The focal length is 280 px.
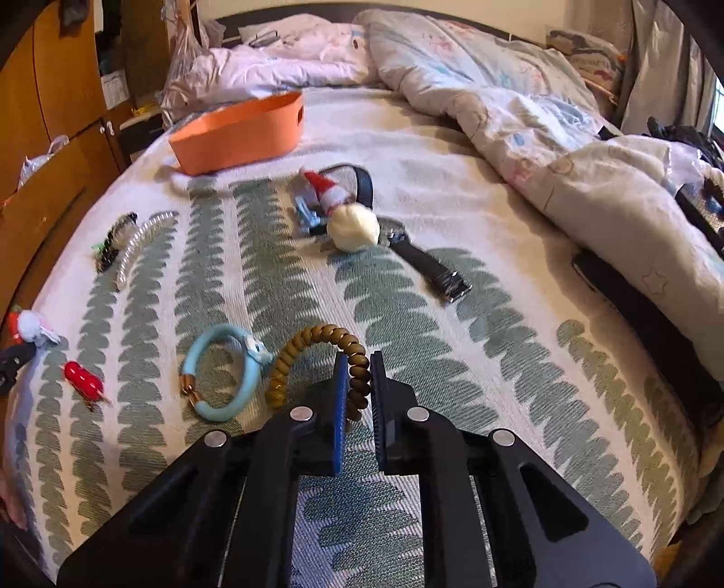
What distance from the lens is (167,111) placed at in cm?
64.1

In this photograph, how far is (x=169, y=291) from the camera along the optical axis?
19.7cm

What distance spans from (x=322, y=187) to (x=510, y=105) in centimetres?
35.2

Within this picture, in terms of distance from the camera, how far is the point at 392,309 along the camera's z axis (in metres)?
0.169

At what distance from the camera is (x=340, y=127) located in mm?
412

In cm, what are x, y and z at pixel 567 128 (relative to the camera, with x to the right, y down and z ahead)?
(51.6, -39.9, 45.6)

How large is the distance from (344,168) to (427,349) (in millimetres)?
181

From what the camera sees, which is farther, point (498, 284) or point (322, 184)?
point (322, 184)

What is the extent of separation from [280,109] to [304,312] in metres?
0.269

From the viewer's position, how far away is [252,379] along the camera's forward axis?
13.4cm

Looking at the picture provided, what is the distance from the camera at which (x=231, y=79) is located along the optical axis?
56.2cm

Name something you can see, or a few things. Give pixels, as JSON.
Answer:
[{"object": "brown spiral hair tie", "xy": [312, 353]}]

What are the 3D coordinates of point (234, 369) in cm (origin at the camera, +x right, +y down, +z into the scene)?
(-7.5, 4.8, 15.4)

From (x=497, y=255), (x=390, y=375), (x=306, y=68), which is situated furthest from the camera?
(x=306, y=68)

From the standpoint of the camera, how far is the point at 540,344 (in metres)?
0.158

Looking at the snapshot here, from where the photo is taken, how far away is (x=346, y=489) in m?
0.106

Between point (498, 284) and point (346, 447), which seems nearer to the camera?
point (346, 447)

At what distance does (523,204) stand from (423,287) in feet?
0.657
